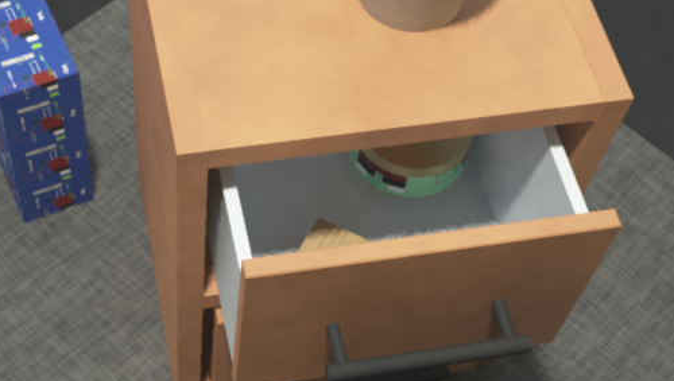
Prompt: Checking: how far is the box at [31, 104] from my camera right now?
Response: The box at [31, 104] sits 89.7 cm from the camera.

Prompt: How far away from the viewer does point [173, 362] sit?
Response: Seen from the camera, point [173, 362] lies at a depth of 91.8 cm.

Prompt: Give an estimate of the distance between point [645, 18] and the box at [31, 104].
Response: distance from point [645, 18] to the box at [31, 104] is roughly 181.0 cm

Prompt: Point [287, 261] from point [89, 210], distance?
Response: Measured in 3D, the distance from point [287, 261] to point [89, 210] is 43.7 cm.

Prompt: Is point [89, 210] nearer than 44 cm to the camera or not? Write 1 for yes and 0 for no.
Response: 0

